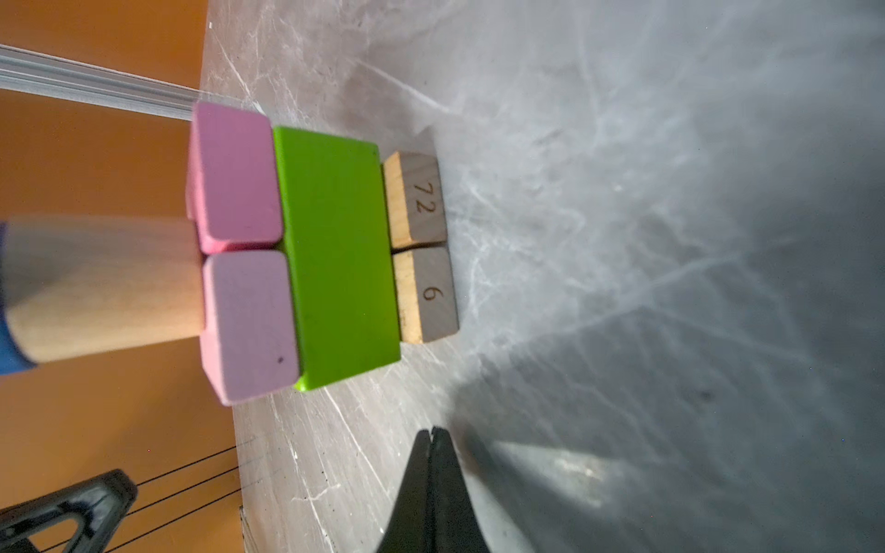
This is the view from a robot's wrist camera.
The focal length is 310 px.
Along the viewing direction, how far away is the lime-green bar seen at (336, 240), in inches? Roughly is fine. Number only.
3
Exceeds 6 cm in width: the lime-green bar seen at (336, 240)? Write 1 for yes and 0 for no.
0
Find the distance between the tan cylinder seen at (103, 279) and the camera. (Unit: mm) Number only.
64
